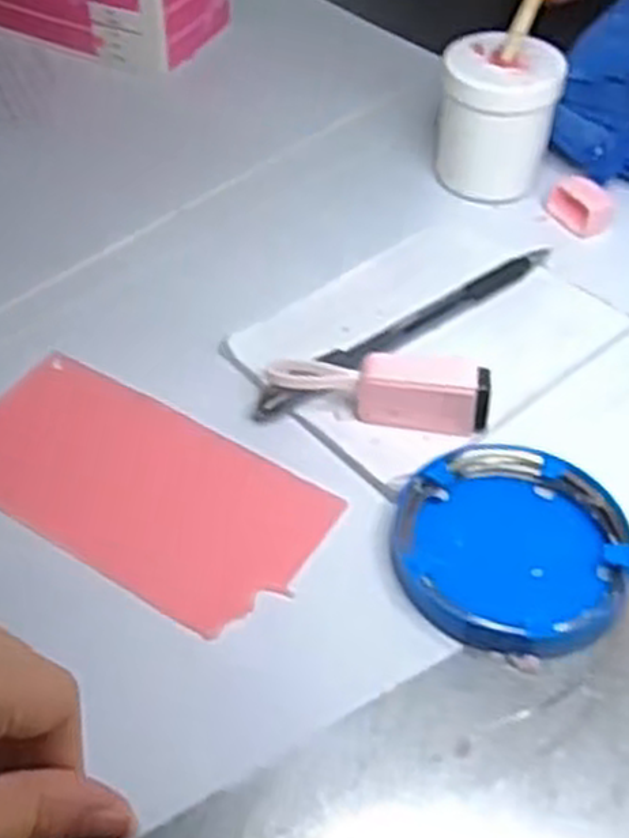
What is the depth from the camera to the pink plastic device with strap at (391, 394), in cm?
40.5
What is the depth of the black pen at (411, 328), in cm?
44.2
